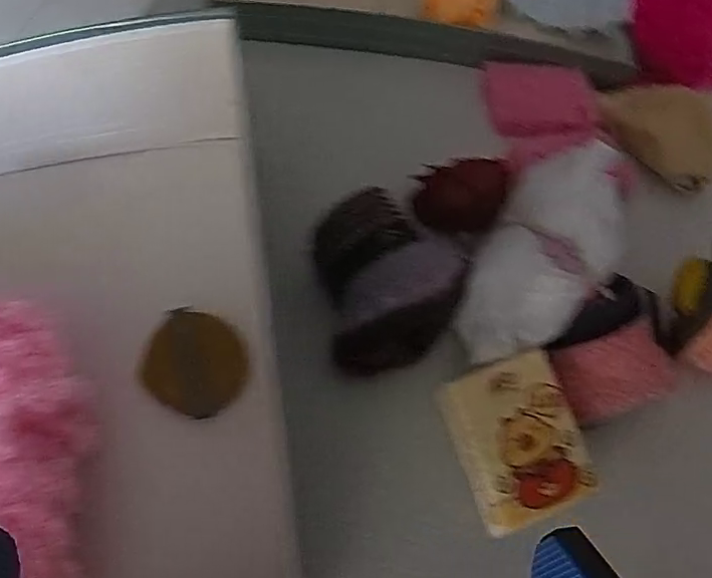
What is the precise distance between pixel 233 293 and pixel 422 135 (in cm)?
15.1

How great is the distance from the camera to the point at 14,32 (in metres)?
1.165

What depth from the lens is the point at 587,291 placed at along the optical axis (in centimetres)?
28.0

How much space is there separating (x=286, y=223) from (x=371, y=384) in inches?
3.88

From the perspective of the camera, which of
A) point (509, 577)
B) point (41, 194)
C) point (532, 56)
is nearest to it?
point (509, 577)

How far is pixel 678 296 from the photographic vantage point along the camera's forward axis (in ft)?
0.939

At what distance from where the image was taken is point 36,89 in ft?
0.905

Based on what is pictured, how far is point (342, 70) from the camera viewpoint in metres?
0.385

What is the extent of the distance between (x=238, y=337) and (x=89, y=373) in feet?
0.246

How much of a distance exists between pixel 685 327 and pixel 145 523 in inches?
10.90

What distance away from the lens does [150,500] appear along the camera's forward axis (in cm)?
25.4

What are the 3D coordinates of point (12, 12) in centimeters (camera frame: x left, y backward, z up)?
(77.5, -119.8, 68.0)

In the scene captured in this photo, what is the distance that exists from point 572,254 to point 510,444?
90 mm

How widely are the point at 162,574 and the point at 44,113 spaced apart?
241 millimetres

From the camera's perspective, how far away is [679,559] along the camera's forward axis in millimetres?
265

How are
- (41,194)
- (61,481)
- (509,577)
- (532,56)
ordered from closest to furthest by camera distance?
(61,481) < (509,577) < (41,194) < (532,56)

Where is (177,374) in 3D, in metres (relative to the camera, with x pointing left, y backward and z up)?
(0.082, -0.275, -0.039)

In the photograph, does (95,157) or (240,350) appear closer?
(240,350)

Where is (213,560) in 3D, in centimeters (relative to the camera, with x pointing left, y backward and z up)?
(6.0, -24.5, -11.7)

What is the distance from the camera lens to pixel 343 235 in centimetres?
27.4

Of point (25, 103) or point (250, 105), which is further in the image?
point (250, 105)

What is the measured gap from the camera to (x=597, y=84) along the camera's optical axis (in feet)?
1.254

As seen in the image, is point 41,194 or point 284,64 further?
point 284,64
